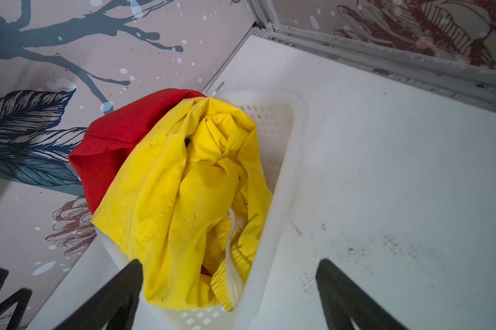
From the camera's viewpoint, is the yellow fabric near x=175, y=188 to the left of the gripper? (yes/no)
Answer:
yes
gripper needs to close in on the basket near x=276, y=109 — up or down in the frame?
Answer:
up
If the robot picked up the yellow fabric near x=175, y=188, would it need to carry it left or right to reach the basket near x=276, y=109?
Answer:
right
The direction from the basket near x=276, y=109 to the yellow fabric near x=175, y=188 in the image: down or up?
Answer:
down
